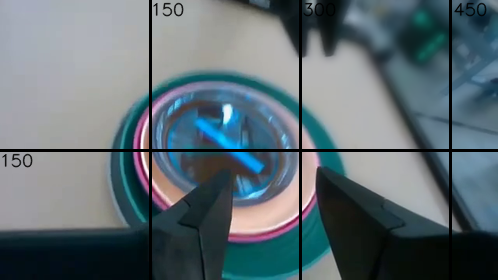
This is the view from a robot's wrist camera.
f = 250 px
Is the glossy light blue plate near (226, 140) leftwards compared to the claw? Yep.
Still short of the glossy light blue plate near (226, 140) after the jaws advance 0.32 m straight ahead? Nope.
